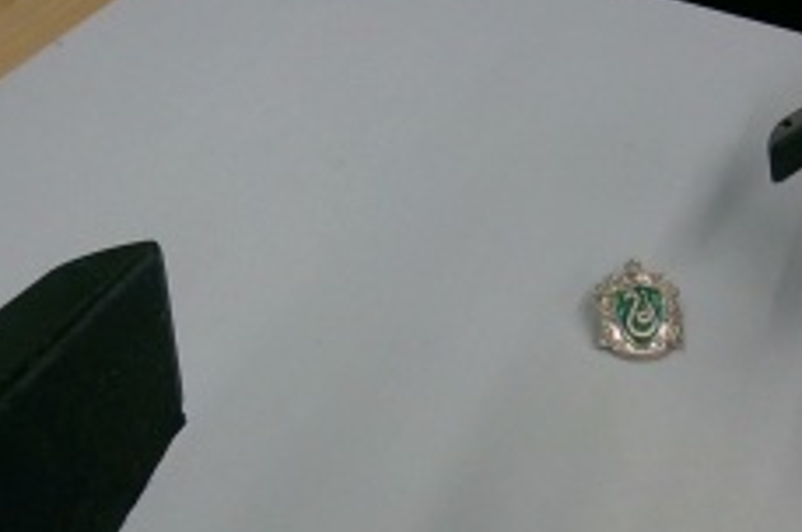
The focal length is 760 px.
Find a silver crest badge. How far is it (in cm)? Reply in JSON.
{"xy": [635, 299], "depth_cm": 29.1}
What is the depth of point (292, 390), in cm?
27.9
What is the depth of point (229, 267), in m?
0.313
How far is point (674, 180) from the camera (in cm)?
34.9
